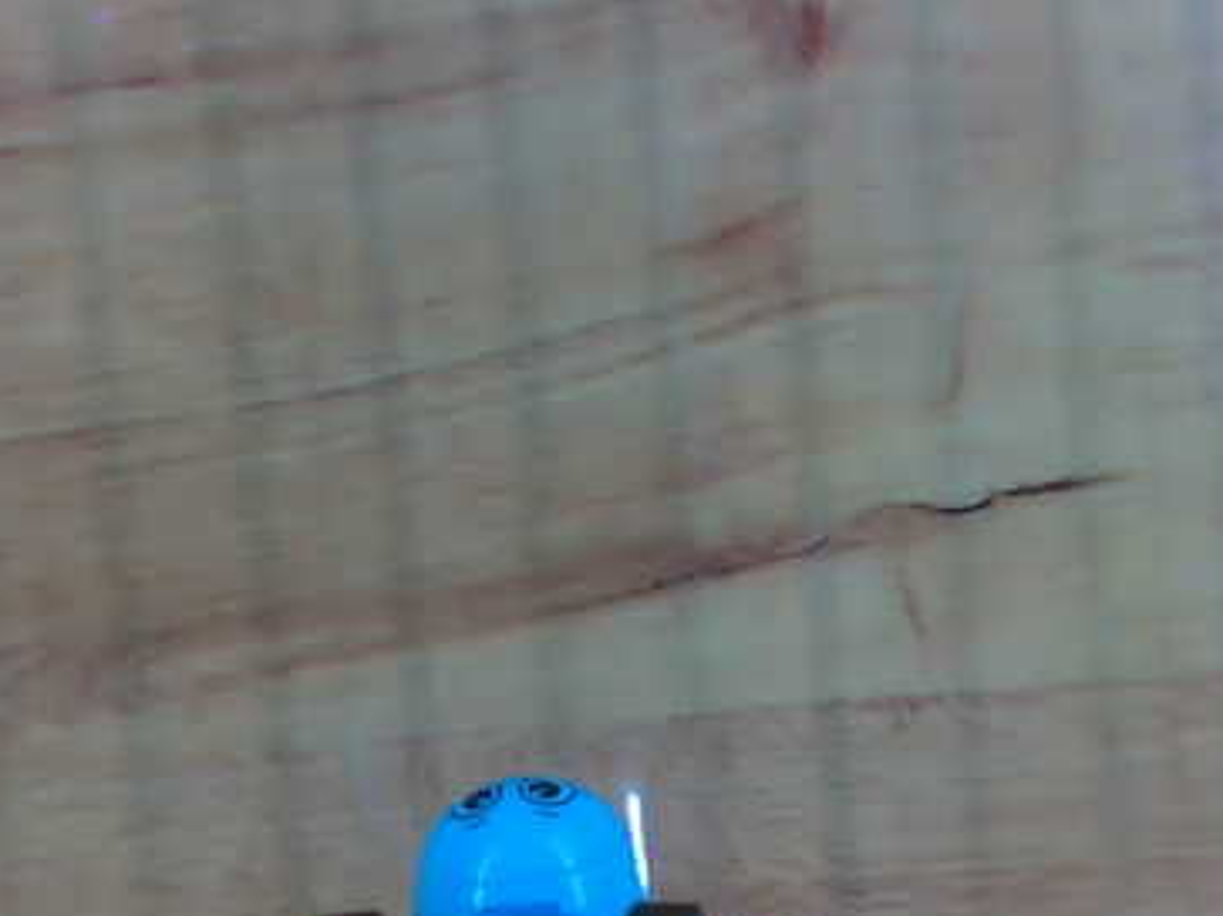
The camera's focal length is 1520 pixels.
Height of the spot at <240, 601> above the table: 0.0 inches
